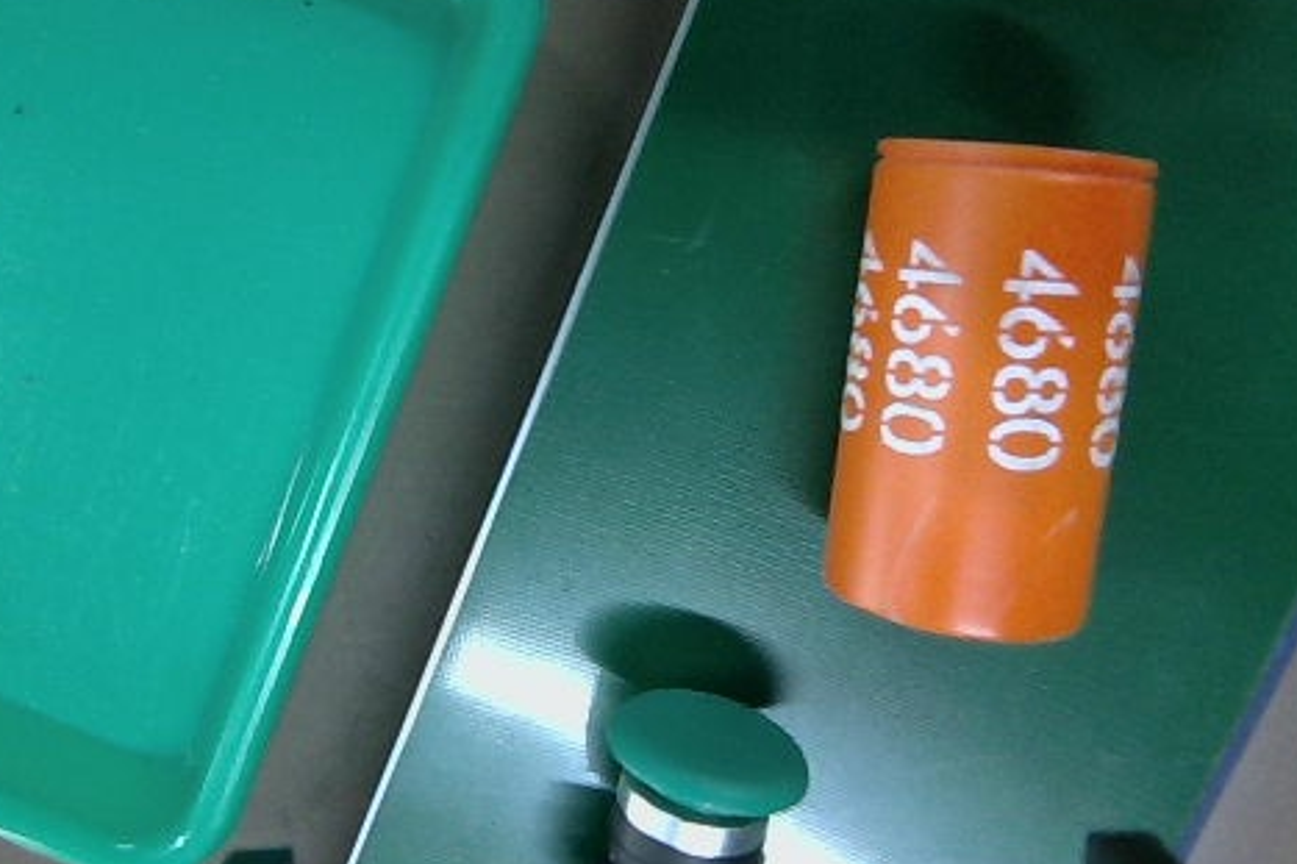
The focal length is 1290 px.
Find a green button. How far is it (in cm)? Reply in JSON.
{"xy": [712, 757], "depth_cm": 23.7}
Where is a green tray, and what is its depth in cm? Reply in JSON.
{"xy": [109, 62], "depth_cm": 30.8}
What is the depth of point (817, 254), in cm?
24.0
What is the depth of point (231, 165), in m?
0.311
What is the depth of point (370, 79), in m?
0.306
